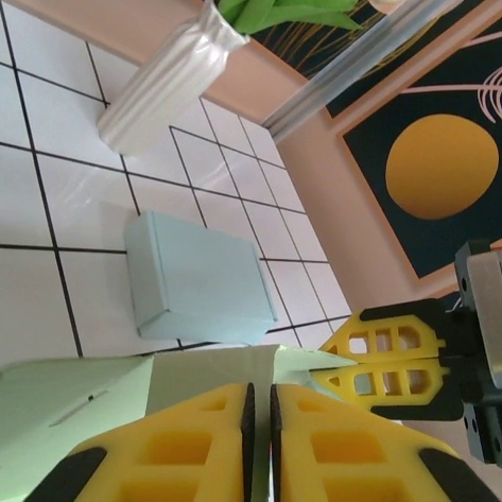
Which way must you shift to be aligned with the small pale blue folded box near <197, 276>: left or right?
left
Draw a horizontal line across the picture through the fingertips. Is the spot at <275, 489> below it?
yes
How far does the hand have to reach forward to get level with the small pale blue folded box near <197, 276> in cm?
27.3
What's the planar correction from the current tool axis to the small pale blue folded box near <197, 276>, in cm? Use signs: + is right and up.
[-5.8, -12.6]
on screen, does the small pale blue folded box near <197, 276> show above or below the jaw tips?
above
